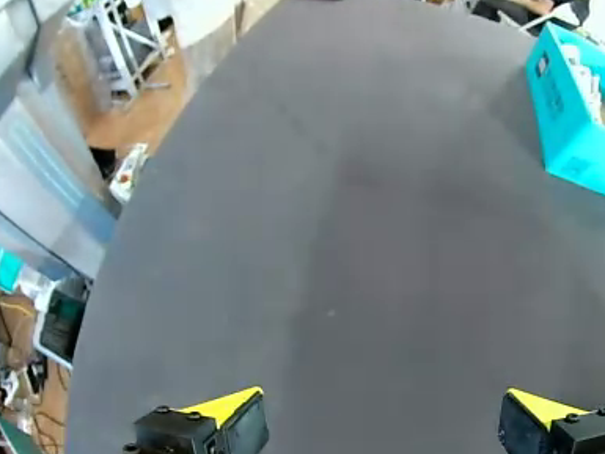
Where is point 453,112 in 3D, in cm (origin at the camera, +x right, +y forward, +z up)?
(24.8, 50.9, 20.8)

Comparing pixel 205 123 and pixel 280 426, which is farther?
pixel 205 123

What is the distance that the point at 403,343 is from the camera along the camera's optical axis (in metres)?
0.340

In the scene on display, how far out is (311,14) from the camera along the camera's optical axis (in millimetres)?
711

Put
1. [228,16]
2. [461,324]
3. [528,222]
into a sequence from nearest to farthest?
1. [461,324]
2. [528,222]
3. [228,16]

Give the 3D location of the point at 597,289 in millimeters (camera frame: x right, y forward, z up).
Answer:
(427, 335, -79)

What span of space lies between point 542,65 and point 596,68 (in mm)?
207

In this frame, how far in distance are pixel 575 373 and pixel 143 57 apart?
256.2 cm

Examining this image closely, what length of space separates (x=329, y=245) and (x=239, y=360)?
0.571 ft

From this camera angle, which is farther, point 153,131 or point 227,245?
point 153,131

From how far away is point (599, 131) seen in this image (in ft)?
1.045

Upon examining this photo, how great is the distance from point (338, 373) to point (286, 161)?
29.7 cm

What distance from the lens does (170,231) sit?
44.1 cm

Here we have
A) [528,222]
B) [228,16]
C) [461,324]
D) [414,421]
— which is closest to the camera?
[414,421]

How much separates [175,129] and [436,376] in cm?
55.2

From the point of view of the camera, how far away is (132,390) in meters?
0.343

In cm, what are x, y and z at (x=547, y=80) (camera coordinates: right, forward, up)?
(43.8, 46.3, 30.8)

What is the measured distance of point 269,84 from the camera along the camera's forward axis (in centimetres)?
57.1

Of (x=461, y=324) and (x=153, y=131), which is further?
(x=153, y=131)

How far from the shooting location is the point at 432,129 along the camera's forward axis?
0.490m

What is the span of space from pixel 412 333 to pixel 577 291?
0.261m

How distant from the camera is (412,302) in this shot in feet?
1.187

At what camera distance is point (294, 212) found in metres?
0.433
